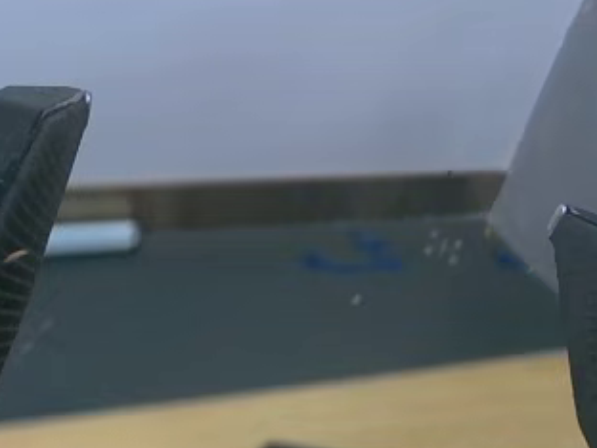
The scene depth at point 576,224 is 10.0 centimetres.
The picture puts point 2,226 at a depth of 6.6 centimetres.
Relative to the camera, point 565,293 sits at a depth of 10.2 centimetres.
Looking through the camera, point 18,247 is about 7.2 centimetres away.
